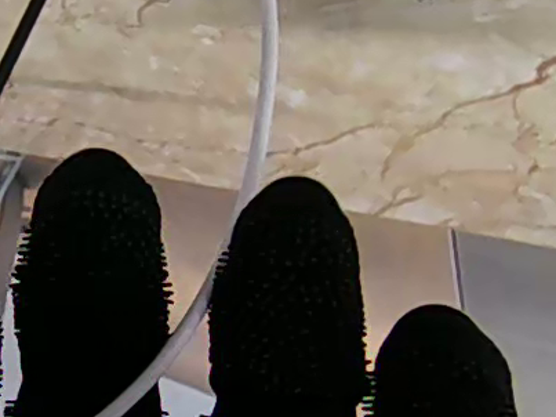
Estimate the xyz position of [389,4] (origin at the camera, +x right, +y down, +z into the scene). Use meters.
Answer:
(0.036, -0.071, 0.299)

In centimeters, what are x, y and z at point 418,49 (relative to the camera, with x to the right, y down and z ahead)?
(4.8, -5.8, 31.7)

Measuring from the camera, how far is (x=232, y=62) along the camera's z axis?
0.368 meters

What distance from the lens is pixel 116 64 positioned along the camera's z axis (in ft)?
1.340

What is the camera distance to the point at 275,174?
464 millimetres

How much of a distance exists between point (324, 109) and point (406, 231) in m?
0.132

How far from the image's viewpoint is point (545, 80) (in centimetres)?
31.2

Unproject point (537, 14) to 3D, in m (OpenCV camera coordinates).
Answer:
(0.078, -0.060, 0.282)

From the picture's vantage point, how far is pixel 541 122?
13.23 inches

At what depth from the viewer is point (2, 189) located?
2.118ft

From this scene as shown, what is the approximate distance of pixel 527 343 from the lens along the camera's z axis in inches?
17.78

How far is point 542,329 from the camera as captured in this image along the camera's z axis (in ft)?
1.483

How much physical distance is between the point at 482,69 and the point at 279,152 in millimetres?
142

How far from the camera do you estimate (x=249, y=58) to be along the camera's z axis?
36.1 cm
